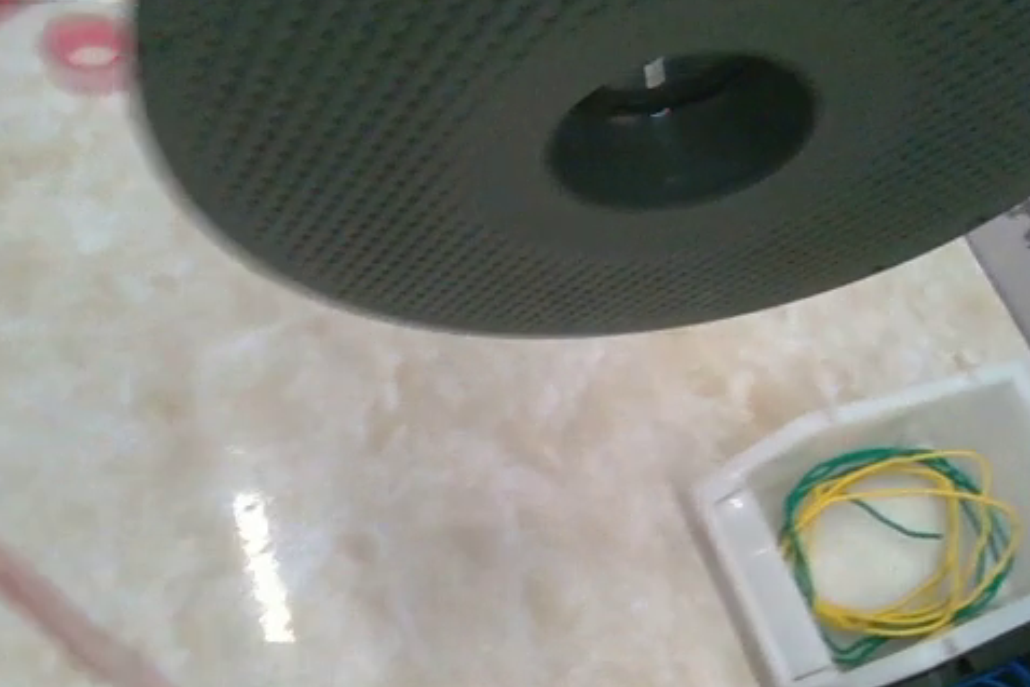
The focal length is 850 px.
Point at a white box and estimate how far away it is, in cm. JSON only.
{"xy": [996, 411], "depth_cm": 44.2}
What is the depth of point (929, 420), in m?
0.441
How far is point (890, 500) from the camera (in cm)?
46.8
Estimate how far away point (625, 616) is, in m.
0.414
